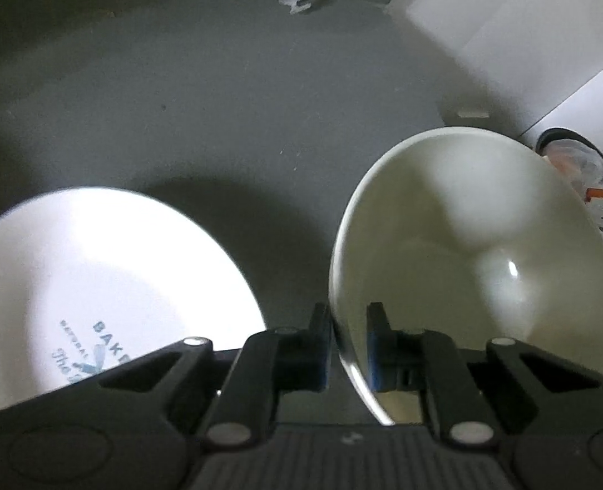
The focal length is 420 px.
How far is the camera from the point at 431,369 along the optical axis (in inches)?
3.25

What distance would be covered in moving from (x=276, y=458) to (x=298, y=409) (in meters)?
0.172

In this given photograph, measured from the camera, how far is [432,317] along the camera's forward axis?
0.625 feet

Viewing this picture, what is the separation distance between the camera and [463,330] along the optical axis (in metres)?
0.192

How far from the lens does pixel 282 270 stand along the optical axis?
24.3cm

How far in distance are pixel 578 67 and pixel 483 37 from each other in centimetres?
27.8

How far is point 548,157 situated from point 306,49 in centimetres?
45.0

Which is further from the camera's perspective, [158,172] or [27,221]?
[158,172]

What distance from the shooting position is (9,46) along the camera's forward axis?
0.230m

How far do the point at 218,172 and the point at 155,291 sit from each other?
85 millimetres

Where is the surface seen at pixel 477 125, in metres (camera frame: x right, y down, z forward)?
(0.332, -0.226, 0.722)

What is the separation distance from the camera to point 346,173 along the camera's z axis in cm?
27.9

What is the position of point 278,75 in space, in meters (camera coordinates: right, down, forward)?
(-0.019, -0.124, 0.290)

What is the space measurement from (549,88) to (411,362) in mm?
753

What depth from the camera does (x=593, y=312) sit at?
0.534ft

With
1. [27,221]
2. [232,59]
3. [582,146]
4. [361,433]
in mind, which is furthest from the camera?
[582,146]

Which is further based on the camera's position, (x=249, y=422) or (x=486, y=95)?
(x=486, y=95)

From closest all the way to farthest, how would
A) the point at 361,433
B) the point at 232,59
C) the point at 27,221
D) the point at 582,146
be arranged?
1. the point at 361,433
2. the point at 27,221
3. the point at 232,59
4. the point at 582,146

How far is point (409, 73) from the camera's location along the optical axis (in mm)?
334

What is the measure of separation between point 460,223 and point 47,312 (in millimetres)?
220

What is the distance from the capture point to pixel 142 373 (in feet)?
0.279

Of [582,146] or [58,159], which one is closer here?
[58,159]

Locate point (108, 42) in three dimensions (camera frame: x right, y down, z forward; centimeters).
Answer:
(-14.6, -14.3, 25.7)
